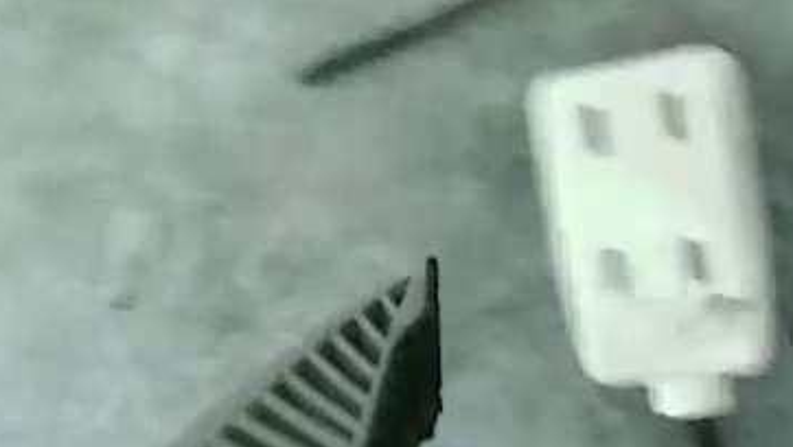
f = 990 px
Tip to tip, the white two-socket outlet block near <642, 141> measures about 5.4 centimetres.
The white two-socket outlet block near <642, 141> is approximately 3.2 centimetres in width.
